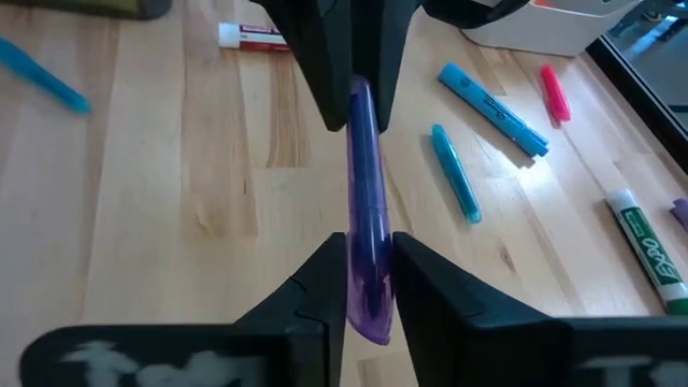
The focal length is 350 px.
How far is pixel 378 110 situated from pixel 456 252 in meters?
0.153

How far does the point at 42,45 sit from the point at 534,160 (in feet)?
1.308

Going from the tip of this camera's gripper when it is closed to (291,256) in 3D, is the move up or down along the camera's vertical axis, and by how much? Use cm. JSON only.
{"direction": "down", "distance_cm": 2.1}

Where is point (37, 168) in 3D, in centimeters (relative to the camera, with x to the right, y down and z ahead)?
(-17.5, -1.3, 19.9)

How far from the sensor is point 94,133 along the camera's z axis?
21.8 cm

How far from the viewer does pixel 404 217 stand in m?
0.248

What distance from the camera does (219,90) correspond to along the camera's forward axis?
0.263 meters

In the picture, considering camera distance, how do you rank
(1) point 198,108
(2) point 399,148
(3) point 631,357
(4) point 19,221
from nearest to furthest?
(3) point 631,357, (4) point 19,221, (1) point 198,108, (2) point 399,148

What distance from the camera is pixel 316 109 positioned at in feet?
0.917

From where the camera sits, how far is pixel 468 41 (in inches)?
15.54

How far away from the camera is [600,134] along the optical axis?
36.7 cm

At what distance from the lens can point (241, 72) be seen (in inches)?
10.96

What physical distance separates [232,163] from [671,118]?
1.550ft

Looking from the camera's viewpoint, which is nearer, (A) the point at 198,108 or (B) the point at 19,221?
(B) the point at 19,221

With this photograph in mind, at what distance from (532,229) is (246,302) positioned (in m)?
0.220

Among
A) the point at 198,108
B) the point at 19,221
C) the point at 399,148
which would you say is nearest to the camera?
the point at 19,221

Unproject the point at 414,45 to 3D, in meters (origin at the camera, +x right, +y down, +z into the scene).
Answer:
(0.075, -0.150, 0.361)

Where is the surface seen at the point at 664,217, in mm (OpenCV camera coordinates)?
(302, 25, 323)

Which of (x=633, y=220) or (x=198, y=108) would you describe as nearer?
(x=198, y=108)

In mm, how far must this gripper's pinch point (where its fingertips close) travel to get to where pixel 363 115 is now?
46

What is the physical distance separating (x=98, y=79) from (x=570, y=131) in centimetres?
41.9

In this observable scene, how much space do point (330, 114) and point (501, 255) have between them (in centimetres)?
18.9

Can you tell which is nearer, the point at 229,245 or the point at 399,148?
the point at 229,245

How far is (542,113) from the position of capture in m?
0.359

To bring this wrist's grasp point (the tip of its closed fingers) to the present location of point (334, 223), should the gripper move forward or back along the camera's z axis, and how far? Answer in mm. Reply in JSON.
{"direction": "forward", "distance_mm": 122}

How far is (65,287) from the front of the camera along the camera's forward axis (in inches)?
6.79

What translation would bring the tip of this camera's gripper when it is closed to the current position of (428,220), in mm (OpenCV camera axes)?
(52, 3, 142)
